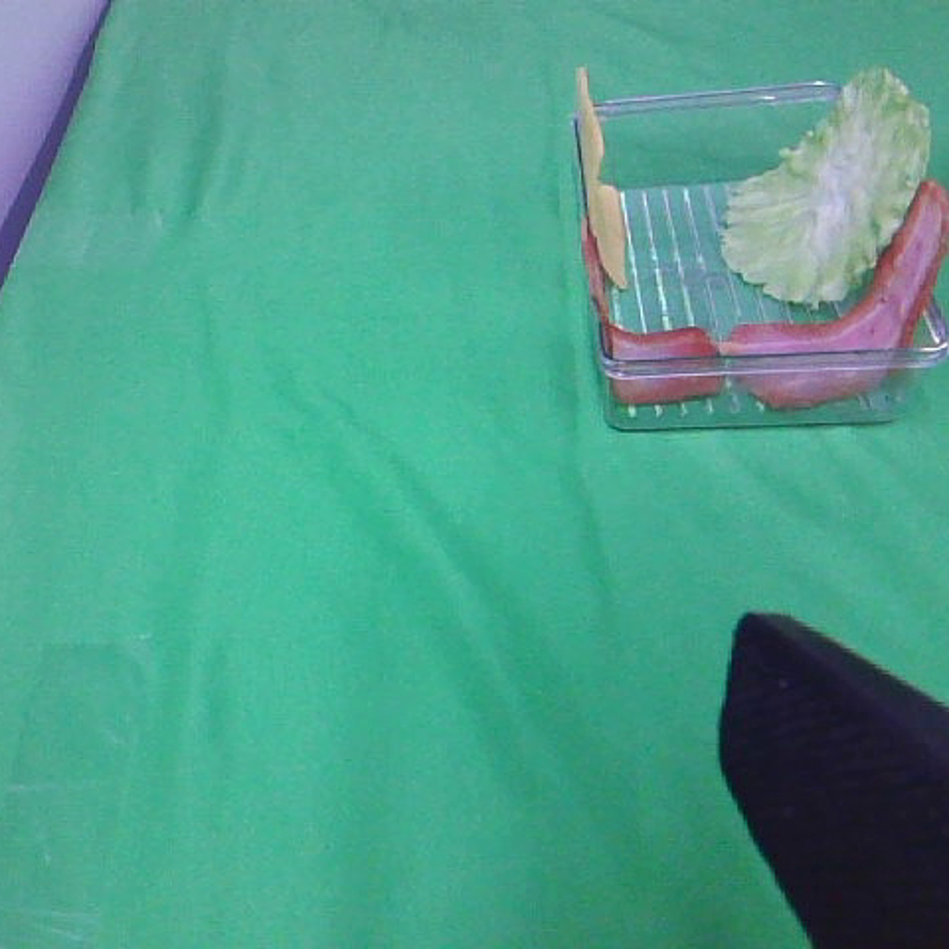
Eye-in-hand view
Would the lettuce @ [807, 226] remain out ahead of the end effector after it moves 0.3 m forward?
yes
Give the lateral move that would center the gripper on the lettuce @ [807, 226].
right by 0.233 m
